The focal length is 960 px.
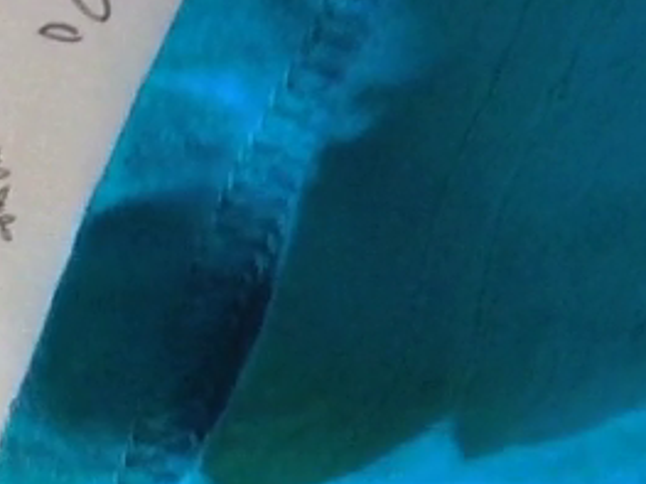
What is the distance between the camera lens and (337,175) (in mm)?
95

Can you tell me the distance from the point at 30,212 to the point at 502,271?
0.05 metres

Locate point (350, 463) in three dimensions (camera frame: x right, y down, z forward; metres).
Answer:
(0.003, 0.024, 0.105)

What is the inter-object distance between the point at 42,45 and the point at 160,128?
0.01m

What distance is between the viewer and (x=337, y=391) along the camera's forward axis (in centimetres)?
10.2

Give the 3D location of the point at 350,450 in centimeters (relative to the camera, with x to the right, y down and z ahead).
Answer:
(0.3, 2.2, 10.4)

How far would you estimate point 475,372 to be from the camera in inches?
4.05

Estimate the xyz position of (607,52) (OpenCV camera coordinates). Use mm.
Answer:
(28, -19, 95)

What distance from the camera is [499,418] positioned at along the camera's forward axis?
0.10m

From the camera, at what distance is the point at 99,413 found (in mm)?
100

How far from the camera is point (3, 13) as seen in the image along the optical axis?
0.09 metres

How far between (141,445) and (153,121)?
1.38 inches

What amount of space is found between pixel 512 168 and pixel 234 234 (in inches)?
1.13

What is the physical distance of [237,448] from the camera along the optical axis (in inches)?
4.04

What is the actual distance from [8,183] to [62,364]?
0.066 feet

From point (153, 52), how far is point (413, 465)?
2.06 inches

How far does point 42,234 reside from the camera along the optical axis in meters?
0.09

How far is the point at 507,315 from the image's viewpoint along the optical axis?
10.1cm
